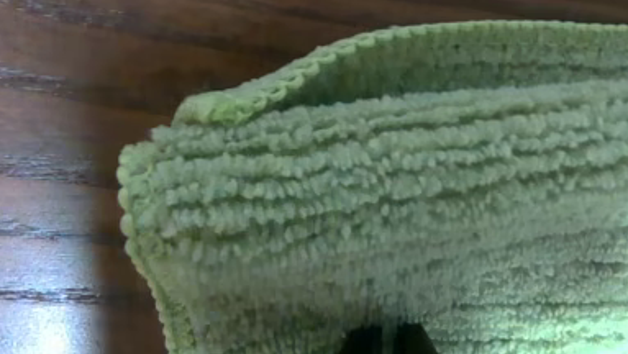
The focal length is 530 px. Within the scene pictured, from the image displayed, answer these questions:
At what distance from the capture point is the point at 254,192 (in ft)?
0.25

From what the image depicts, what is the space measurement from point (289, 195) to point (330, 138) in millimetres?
10

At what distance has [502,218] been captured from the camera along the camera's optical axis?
8.1 centimetres

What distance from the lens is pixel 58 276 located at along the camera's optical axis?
9.0 centimetres

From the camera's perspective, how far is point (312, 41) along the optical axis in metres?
0.09

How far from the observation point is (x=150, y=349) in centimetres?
9.4

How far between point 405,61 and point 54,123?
54 millimetres

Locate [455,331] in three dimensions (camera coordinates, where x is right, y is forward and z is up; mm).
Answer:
(24, 89, -26)

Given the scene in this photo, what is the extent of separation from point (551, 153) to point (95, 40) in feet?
0.23

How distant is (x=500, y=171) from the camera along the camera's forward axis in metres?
0.08

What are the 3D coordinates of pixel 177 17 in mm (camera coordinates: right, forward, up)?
(-20, 84, 24)

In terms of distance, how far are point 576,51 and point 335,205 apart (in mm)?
47

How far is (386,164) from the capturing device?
0.08 metres

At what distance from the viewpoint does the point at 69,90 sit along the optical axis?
0.277 feet

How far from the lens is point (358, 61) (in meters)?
0.08

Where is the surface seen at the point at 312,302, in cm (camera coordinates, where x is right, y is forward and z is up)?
(0.0, 8.3, -1.9)

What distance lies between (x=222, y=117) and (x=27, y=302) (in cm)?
4.4
